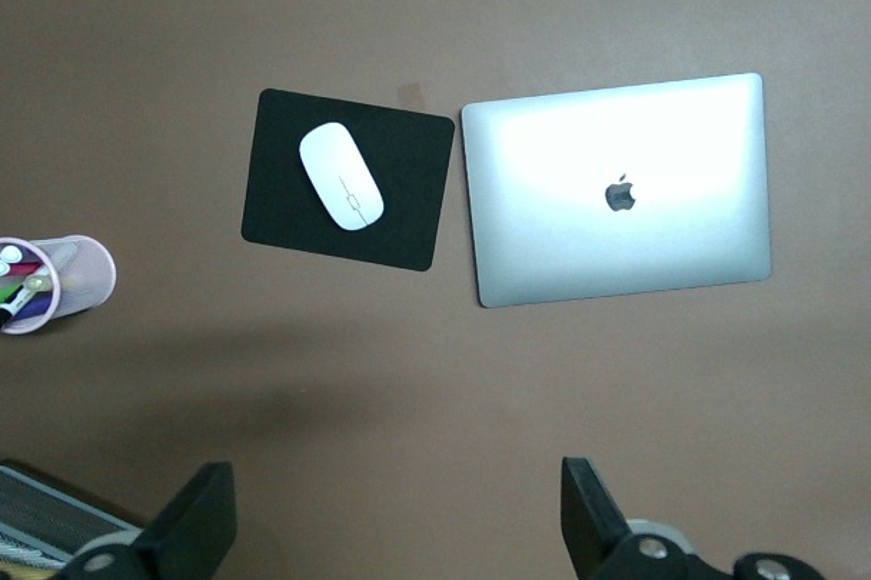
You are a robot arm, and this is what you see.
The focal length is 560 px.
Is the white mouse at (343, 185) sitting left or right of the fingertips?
left
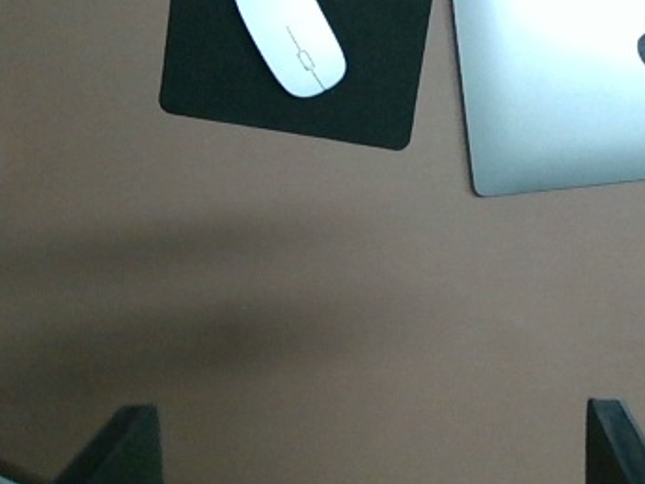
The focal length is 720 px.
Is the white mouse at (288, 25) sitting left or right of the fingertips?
left
